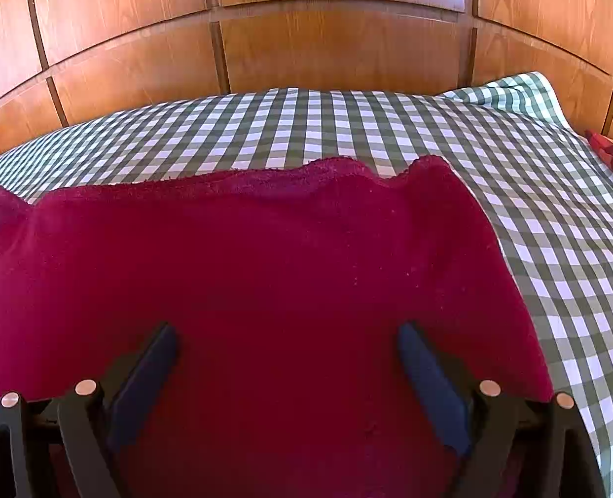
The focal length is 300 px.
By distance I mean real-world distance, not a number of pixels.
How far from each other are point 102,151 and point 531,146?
1.704 ft

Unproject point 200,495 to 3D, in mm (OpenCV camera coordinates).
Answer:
(-31, 78, 68)

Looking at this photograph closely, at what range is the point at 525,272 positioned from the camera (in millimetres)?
149

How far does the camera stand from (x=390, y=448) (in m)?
0.080

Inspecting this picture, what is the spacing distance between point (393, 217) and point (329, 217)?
1.23 inches

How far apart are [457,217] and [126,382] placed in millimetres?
152

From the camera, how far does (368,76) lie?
0.405 meters

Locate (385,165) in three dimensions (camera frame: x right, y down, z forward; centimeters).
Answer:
(6.6, -6.8, 23.8)

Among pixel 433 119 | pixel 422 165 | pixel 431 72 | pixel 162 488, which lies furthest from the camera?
pixel 431 72

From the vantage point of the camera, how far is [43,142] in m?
0.373

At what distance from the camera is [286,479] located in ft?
0.245

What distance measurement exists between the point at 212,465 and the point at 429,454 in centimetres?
7.0

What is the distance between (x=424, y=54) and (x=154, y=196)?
0.432 metres

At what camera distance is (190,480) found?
2.83 inches

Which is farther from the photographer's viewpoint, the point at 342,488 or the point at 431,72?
the point at 431,72

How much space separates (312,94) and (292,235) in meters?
0.283

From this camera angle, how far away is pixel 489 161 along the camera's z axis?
0.827ft

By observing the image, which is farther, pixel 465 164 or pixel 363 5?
pixel 363 5

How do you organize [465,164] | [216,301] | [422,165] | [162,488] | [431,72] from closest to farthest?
[162,488] < [216,301] < [422,165] < [465,164] < [431,72]

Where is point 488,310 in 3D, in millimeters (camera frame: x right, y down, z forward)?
(76, 25, 109)

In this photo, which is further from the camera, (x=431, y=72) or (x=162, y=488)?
(x=431, y=72)

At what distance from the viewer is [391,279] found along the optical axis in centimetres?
12.5

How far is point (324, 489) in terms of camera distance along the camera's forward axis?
7.2 cm
